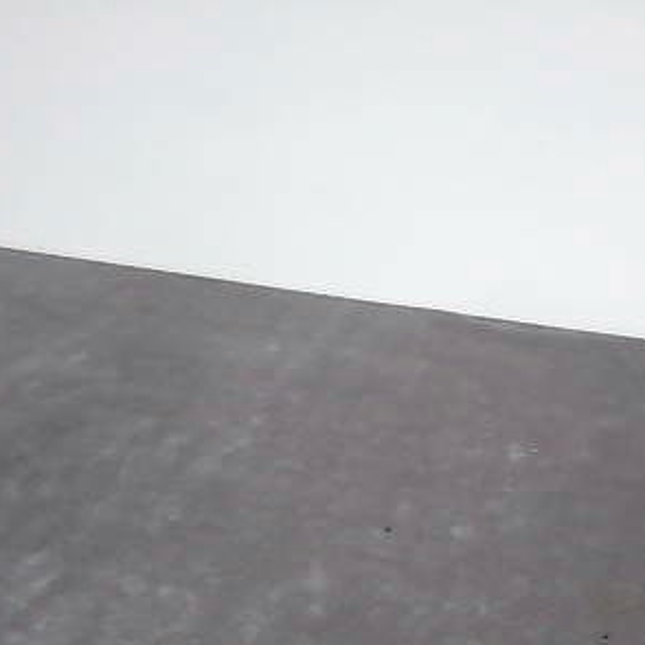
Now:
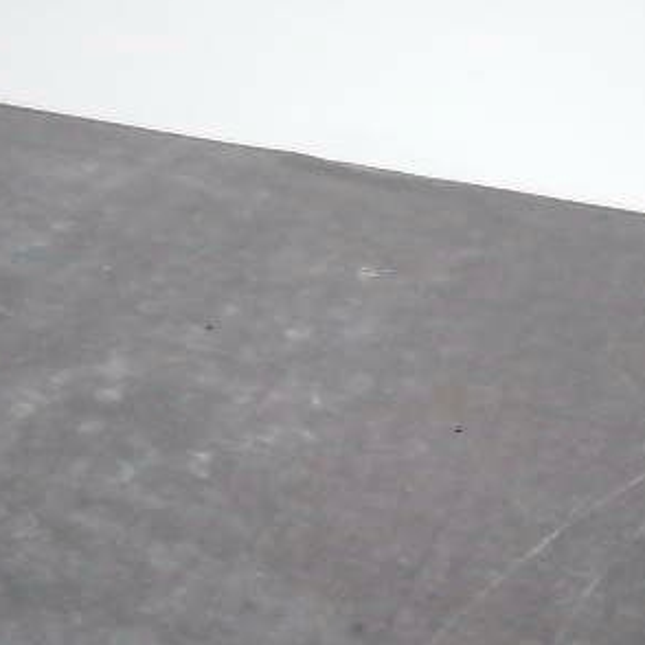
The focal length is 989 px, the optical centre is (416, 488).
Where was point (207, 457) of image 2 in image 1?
out of view
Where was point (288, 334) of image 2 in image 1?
[453, 532]
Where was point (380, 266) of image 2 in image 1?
[528, 444]
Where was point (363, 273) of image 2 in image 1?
[513, 454]
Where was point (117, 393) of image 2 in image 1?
[320, 609]
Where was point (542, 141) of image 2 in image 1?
out of view
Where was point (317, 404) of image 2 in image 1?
[483, 613]
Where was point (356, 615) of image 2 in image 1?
out of view
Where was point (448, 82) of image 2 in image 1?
[584, 248]
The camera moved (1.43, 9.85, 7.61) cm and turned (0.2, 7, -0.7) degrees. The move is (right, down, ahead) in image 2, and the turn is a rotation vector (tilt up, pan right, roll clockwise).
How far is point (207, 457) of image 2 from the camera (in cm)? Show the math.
Match in image 1: out of view, so can't triangulate
Estimated depth ≈ 37.2 cm
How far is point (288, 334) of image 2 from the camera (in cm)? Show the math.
Match in image 1: (453, 532)
Lens distortion: small
Without the rotation = (453, 532) rotated by (-0.2, -7, 0.7) degrees = (331, 535)
Shift in y = 535 - 334 = 201 px
Pixels from centre = 535 - 488 = 47 px
Depth = (focal length × move down - pixels from centre × move ahead) / shift = (989 × 9.85 - 47 × 7.61) / 201 = (9741.65 - 357.67) / 201 = 9383.98 / 201 = 46.7 cm
